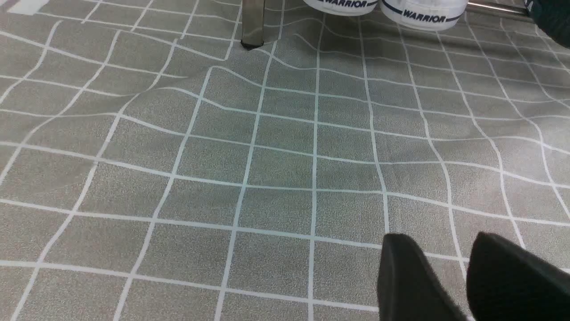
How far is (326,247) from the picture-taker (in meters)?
0.251

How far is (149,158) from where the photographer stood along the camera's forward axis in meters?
0.283

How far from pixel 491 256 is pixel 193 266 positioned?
17.0 cm

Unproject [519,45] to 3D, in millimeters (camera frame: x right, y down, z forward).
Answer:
(282, -146, 489)

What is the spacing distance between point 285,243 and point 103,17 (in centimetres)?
30.3

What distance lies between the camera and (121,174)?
0.892ft

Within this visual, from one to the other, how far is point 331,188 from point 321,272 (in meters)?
0.066

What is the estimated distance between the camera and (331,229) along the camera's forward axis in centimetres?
26.0

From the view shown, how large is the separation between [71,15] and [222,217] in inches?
10.95

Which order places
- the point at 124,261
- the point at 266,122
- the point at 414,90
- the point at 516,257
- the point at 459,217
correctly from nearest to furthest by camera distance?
the point at 516,257
the point at 124,261
the point at 459,217
the point at 266,122
the point at 414,90

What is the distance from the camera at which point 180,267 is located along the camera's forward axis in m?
0.233

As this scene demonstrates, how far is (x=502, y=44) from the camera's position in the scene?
483 millimetres

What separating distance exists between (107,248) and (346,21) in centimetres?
35.4

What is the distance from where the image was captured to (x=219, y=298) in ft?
0.727

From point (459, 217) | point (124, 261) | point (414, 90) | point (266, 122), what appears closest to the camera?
point (124, 261)

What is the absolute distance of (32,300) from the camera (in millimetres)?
208

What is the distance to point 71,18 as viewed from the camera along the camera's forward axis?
15.29 inches

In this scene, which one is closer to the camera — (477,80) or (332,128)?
(332,128)

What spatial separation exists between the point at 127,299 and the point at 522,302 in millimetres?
189

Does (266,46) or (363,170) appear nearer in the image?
(363,170)

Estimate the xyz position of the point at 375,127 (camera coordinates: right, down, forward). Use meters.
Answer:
(0.075, -0.032, 0.339)

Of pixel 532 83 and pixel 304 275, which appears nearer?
pixel 304 275

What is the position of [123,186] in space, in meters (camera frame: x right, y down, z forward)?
(-0.108, 0.014, 0.266)
